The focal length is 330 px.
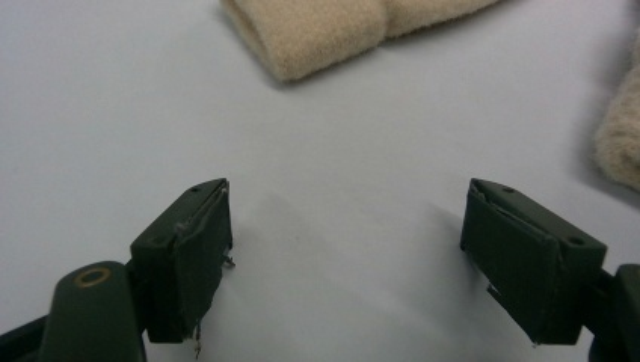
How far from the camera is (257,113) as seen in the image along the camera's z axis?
0.430 feet

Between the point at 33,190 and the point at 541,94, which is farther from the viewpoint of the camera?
the point at 541,94

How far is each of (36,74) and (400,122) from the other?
0.517 ft

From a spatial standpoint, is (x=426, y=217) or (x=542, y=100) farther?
(x=542, y=100)

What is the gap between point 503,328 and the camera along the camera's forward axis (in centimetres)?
9.4

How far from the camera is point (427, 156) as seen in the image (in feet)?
0.399

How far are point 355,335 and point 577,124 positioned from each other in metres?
0.120

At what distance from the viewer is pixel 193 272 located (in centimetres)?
6.7

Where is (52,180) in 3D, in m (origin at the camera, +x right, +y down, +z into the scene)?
(-0.096, -0.001, 0.117)

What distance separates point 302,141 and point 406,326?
7.2cm

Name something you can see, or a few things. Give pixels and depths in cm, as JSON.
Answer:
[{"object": "figured glove", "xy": [317, 26], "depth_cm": 12.9}]

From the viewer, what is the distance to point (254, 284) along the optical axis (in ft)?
0.325

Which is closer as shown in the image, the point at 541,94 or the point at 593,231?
the point at 593,231

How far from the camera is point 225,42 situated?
0.151m

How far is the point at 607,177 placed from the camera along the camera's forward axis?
0.118 meters

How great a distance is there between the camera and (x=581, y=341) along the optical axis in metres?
0.081

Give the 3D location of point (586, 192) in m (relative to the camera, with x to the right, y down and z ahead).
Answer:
(0.095, 0.004, 0.115)

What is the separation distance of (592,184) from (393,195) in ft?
0.238
